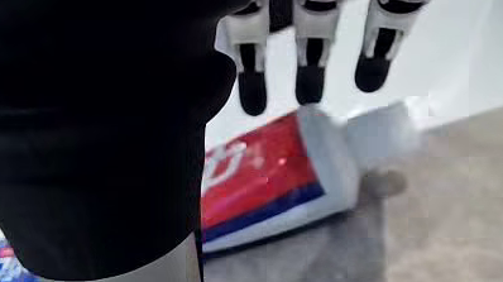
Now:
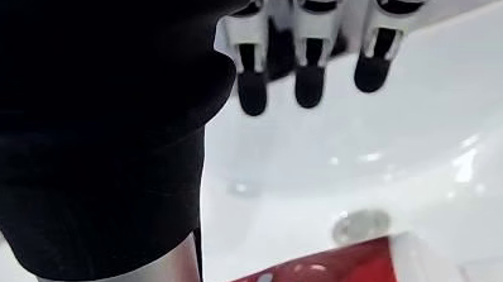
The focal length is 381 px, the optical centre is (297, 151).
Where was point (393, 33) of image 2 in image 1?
on the gripper
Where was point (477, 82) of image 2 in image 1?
[434, 41]
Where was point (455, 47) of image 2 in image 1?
hidden
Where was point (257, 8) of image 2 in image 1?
on the gripper
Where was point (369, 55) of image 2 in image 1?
on the gripper
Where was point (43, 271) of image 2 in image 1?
on the gripper
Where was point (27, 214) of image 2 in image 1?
on the gripper
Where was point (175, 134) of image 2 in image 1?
on the gripper
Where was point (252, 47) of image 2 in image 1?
on the gripper
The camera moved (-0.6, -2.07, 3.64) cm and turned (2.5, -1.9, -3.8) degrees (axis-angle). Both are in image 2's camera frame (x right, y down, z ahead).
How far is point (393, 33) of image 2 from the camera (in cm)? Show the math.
Same point in image 1: it moves with the camera, so can't triangulate
Estimated depth ≈ 14.3 cm
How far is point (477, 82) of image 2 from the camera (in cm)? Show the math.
Same point in image 1: (434, 41)
Lens distortion: small
With the camera's turn undone = (434, 41) rotated by (-2.5, 1.9, 3.8) degrees = (453, 67)
Shift in x = 453 − 477 = -24 px
Pixels from centre = 453 − 297 = 156 px
Depth = (focal length × move right − pixels from centre × move ahead) ÷ shift = (381 × (-0.6) − 156 × 3.64) ÷ (-24) = (-228.6 − 567.84) ÷ (-24) = -796.44 ÷ (-24) = 33.2 cm
